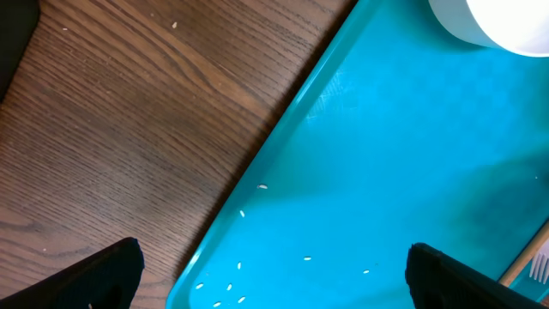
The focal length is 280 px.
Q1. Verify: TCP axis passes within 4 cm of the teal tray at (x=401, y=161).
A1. nope

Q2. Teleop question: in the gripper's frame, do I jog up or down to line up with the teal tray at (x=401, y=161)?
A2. down

